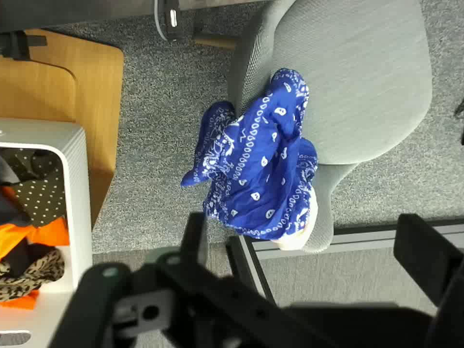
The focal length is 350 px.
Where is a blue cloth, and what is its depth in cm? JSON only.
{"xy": [256, 158], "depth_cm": 50.8}
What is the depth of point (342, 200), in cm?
147.4
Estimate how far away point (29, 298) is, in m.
0.699
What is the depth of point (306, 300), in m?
1.681
